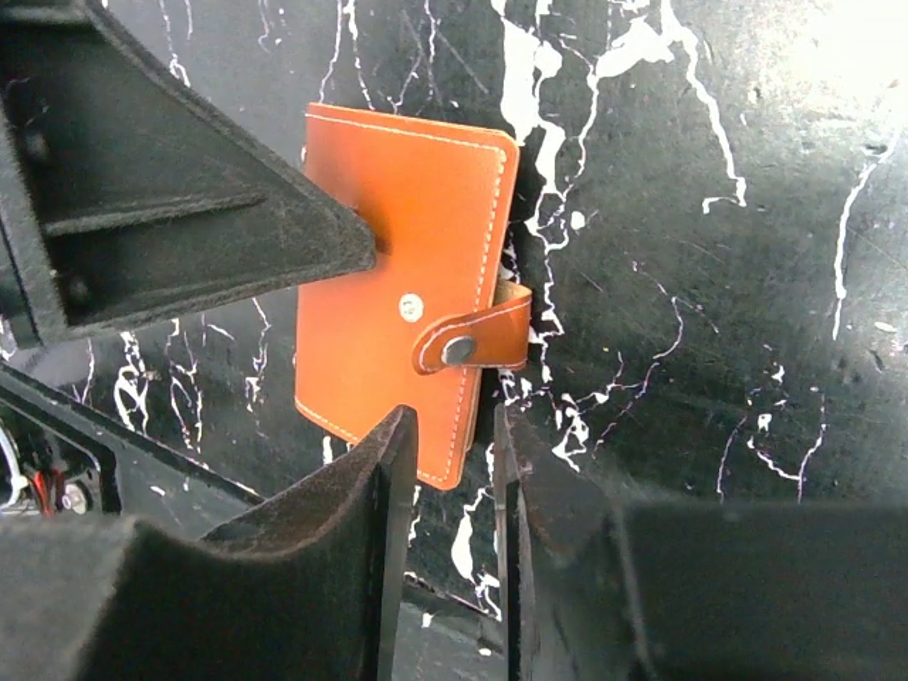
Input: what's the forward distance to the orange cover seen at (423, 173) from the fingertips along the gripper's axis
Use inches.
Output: Roughly 2.5 inches
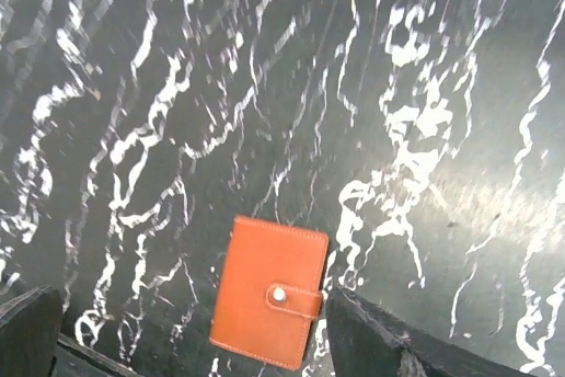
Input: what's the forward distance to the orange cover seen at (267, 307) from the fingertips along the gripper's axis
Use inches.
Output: Roughly 4.4 inches
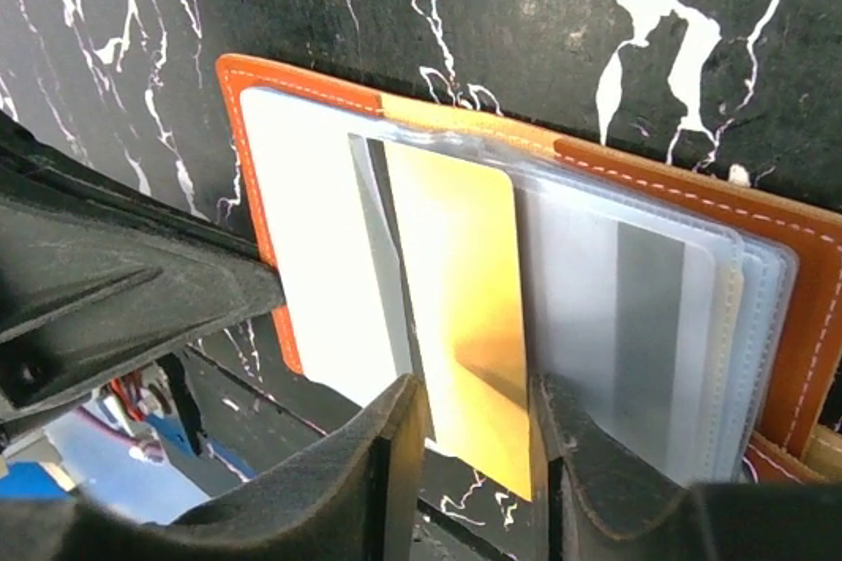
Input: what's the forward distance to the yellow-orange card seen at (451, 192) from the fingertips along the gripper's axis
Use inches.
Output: Roughly 1.0 inches
